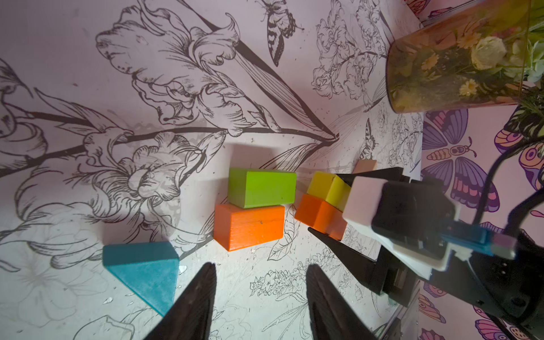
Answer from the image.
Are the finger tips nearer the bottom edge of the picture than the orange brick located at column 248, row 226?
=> yes
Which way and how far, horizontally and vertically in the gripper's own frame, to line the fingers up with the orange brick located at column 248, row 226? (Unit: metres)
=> 0.012 m left, then 0.026 m down
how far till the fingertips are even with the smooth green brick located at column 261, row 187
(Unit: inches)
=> 3.1 in
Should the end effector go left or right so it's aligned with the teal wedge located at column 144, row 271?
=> left
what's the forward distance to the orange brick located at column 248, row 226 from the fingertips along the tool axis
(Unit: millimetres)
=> 59 mm
